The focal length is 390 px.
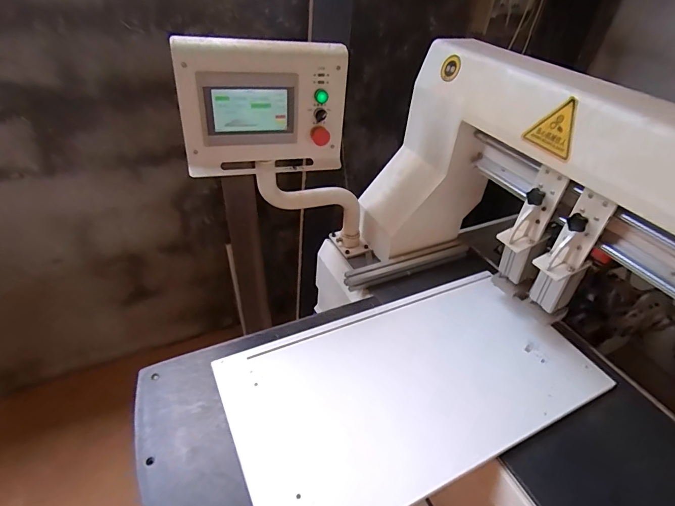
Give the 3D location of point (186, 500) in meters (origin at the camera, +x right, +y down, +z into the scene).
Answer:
(-0.248, 0.405, 0.641)

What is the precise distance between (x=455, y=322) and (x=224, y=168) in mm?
681

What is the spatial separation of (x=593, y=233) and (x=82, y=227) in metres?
1.482

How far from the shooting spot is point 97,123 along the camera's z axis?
114.0 centimetres

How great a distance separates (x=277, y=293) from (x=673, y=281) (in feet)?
4.660

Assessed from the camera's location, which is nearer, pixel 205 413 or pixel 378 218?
pixel 205 413

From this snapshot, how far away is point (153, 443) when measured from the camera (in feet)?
2.295

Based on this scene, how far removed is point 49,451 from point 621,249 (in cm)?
198.4

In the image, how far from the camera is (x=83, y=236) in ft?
4.450

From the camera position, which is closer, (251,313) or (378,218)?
(378,218)

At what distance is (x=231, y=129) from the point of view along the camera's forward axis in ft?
2.781

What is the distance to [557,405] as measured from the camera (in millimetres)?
830

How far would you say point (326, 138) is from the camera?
35.95 inches

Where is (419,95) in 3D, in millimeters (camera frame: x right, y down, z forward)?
(218, -418, 1042)

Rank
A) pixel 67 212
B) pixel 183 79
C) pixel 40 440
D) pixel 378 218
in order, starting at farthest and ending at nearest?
pixel 40 440 > pixel 67 212 > pixel 378 218 > pixel 183 79

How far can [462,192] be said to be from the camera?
1.103 metres

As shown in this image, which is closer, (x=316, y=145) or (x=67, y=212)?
(x=316, y=145)

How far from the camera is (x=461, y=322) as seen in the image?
99.5 centimetres

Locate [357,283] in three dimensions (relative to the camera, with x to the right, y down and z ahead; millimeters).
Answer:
(56, 82, 1067)

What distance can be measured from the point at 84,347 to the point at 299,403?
4.198 ft

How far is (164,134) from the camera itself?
125.2 centimetres

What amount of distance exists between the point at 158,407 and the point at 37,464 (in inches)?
46.62

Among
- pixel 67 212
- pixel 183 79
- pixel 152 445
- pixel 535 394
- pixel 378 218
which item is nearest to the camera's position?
pixel 152 445
